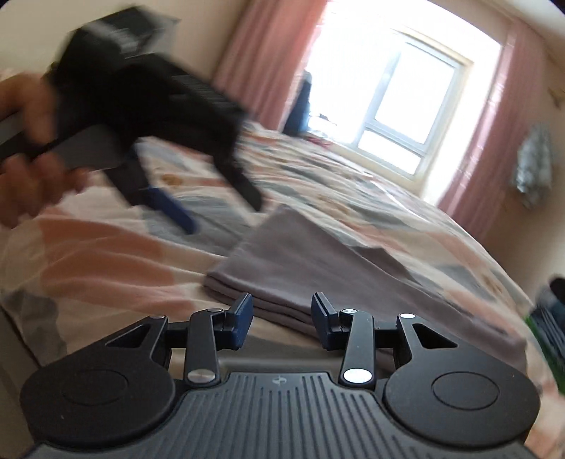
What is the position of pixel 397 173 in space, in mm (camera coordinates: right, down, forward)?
(1242, -718, 2575)

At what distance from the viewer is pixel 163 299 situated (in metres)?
0.17

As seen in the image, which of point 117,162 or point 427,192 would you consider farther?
point 427,192

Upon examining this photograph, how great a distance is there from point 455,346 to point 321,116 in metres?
2.63

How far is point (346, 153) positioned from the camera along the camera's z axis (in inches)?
102.99

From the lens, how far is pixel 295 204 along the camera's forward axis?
18.04 inches

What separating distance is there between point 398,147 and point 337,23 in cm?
158.5

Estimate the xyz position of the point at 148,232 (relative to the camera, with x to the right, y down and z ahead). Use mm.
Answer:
(-128, -7, 231)

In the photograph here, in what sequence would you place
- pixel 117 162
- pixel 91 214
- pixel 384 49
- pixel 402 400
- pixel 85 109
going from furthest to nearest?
pixel 384 49, pixel 91 214, pixel 117 162, pixel 85 109, pixel 402 400

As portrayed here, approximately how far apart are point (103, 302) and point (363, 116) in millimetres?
2888

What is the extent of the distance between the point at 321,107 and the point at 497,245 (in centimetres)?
215.0

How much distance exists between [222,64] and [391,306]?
2.33 metres

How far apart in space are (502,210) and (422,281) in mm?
1995

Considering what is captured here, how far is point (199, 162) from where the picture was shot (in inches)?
19.17

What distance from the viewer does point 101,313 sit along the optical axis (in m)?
0.14

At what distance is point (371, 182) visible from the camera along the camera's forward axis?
1.15 m

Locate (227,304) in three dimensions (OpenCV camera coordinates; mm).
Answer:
(-42, 50, 195)

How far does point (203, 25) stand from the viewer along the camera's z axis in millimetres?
1440

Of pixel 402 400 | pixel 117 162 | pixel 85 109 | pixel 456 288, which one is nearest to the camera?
pixel 402 400

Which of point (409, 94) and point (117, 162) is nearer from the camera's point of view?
point (117, 162)

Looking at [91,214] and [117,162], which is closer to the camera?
[117,162]

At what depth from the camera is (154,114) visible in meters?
0.14

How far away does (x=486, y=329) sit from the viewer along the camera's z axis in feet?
0.83
